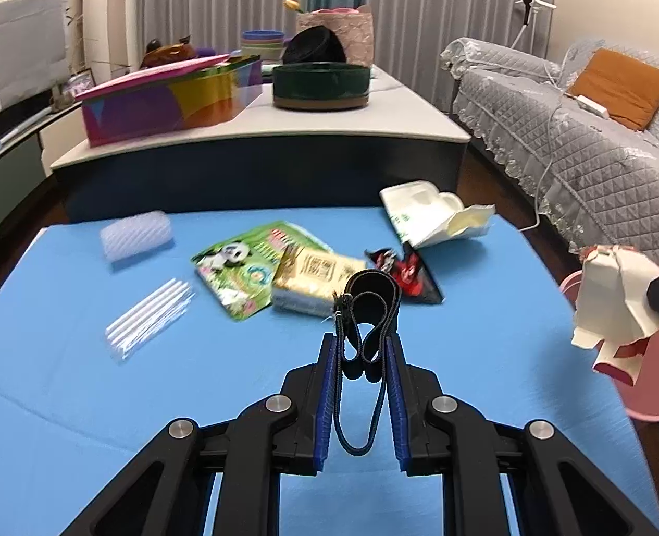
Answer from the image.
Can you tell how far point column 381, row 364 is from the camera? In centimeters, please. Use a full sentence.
The z-distance from the camera to point column 381, row 364 is 10.9 centimeters.
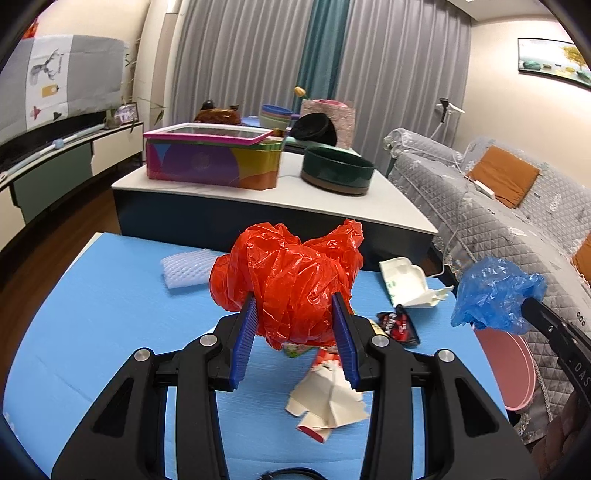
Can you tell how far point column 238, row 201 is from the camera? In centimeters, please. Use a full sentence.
The z-distance from the camera to point column 238, row 201 is 31.9 centimeters.
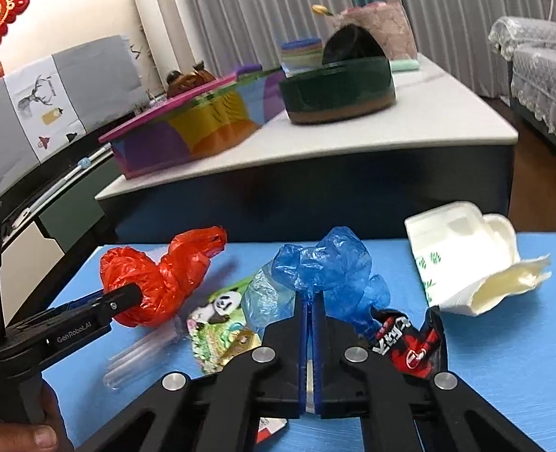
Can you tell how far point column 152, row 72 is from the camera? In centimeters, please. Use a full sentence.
The z-distance from the camera to point column 152, row 72 is 171.6 centimeters.
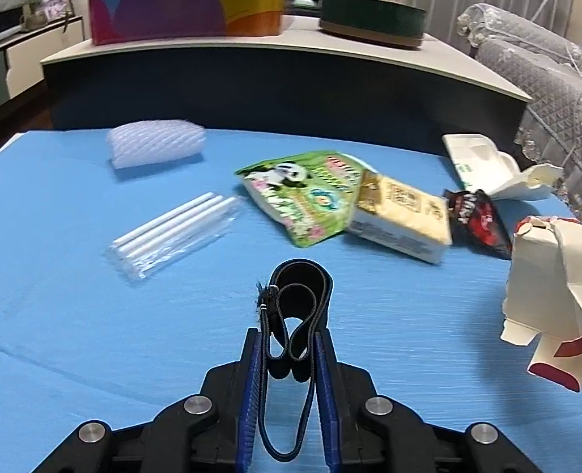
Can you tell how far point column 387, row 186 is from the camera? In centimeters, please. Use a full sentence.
The z-distance from the camera to point column 387, row 186 is 24.3 centimeters.
